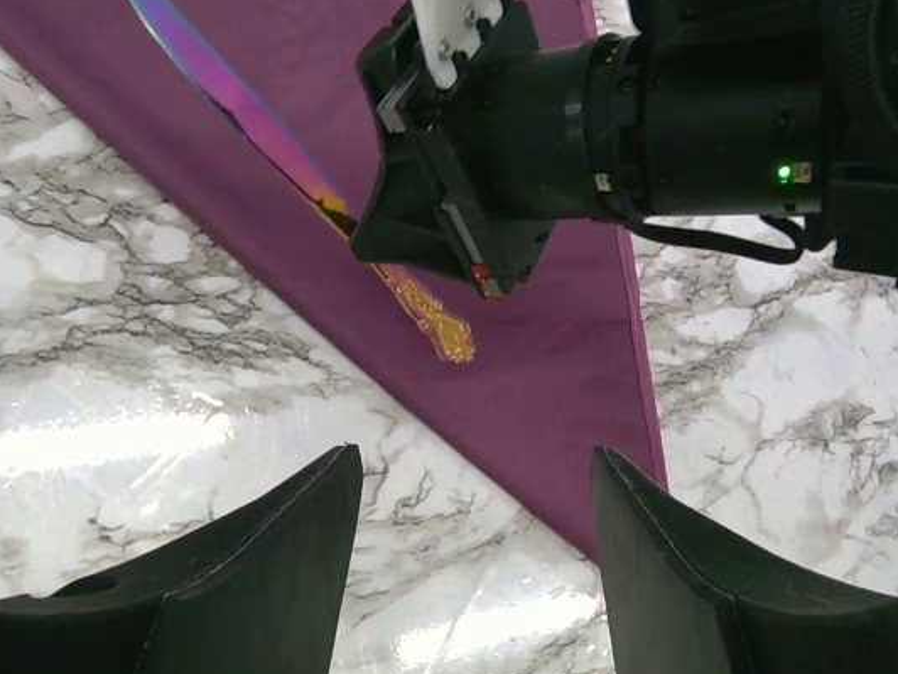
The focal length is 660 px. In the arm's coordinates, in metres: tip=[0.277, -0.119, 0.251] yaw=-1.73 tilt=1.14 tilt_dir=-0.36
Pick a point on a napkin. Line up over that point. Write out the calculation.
Napkin: pixel (534, 380)
Going straight down, the gripper lands at: (319, 501)
Error right in the image ~ 0.129 m
Error up in the image ~ 0.077 m
Image right, in the arm's axes = (cos(yaw), sin(yaw)) = (cos(-1.73), sin(-1.73)) = (-0.159, -0.987)
Image up, in the arm's axes = (-sin(yaw), cos(yaw)) = (0.987, -0.159)
Move = error right * image right + error up * image up = 0.129 * (-0.159, -0.987) + 0.077 * (0.987, -0.159) = (0.055, -0.140) m
Target = tip + move = (0.277, -0.119) + (0.055, -0.140) = (0.332, -0.259) m
Distance to move = sqrt(0.055**2 + (-0.140)**2) = 0.150 m
Lined up before moving (within 0.02 m)? 0.150 >= 0.02, so no
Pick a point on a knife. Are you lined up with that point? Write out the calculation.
Knife: pixel (228, 93)
Going straight down, the gripper lands at: (319, 501)
Error right in the image ~ -0.062 m
Error up in the image ~ 0.160 m
Image right, in the arm's axes = (cos(yaw), sin(yaw)) = (cos(-1.73), sin(-1.73)) = (-0.159, -0.987)
Image up, in the arm's axes = (-sin(yaw), cos(yaw)) = (0.987, -0.159)
Move = error right * image right + error up * image up = -0.062 * (-0.159, -0.987) + 0.160 * (0.987, -0.159) = (0.168, 0.036) m
Target = tip + move = (0.277, -0.119) + (0.168, 0.036) = (0.445, -0.083) m
Distance to move = sqrt(0.168**2 + 0.036**2) = 0.172 m
Lined up (within 0.02 m)? 0.172 >= 0.02, so no
